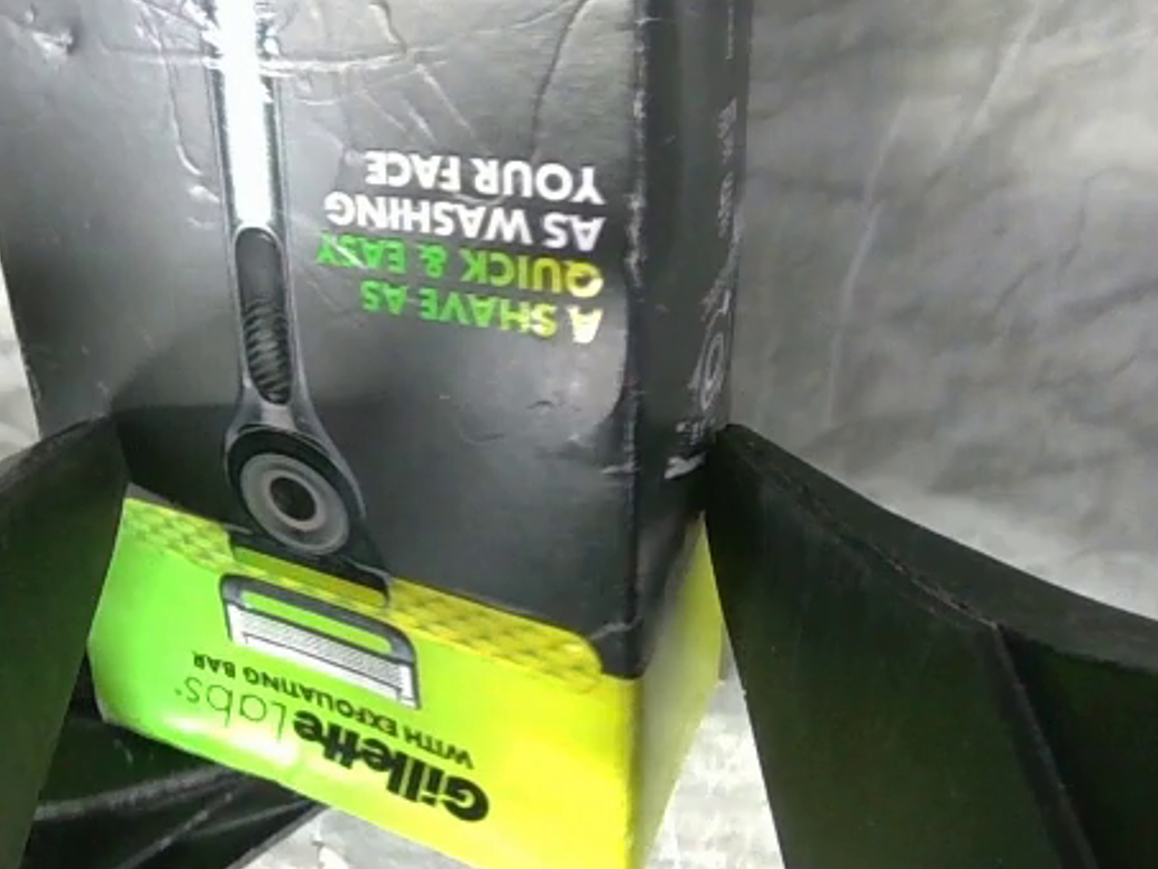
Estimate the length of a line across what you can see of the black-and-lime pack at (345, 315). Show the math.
Physical size ≈ 10.2 cm
Edge pixels: (16, 315), (729, 315)
Size in the image = 729 - 16 = 713 px
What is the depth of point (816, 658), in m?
0.103
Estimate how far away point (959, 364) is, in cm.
14.1
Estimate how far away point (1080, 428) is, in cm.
13.6
